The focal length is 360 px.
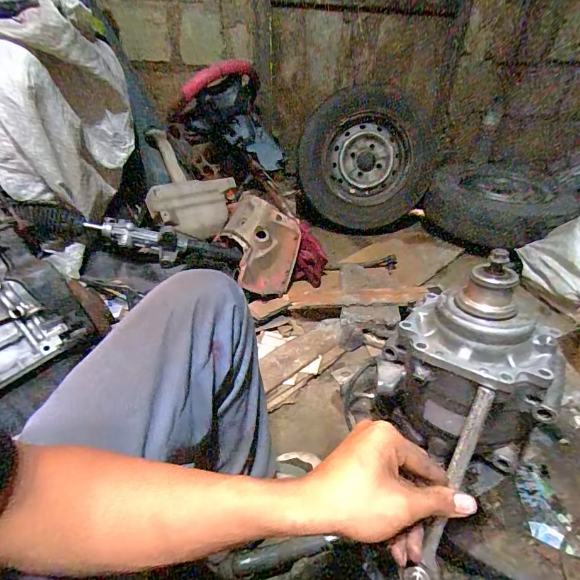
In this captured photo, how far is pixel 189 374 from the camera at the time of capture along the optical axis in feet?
1.368

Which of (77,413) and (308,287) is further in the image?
(308,287)

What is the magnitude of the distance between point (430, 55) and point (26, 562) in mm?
1498

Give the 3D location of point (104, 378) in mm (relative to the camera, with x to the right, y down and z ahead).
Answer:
(-211, 101, 404)

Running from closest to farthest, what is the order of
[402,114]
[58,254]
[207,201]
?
[58,254]
[207,201]
[402,114]

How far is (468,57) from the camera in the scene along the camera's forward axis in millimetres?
1171

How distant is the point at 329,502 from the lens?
0.265m

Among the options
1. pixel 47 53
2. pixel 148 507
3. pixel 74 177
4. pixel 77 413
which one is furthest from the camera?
pixel 74 177

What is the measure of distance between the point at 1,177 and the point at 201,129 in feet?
1.882

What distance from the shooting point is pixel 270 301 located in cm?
106.6

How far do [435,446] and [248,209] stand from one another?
931 millimetres

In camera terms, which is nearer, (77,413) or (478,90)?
(77,413)

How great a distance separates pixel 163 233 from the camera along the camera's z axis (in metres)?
1.032

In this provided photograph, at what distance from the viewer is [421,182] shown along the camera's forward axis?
1.440 metres

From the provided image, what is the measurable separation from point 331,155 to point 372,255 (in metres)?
0.438

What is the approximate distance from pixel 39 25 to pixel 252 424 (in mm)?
888

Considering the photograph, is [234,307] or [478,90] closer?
[234,307]

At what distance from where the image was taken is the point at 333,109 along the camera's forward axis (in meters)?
1.339

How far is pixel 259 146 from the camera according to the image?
1.259m

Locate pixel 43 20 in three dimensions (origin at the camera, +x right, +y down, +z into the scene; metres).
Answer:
(-0.498, -0.544, 0.716)

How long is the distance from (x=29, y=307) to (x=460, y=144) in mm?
1469

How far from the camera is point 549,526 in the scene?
66.0 centimetres

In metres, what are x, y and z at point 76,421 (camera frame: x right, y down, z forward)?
(-0.234, 0.145, 0.390)
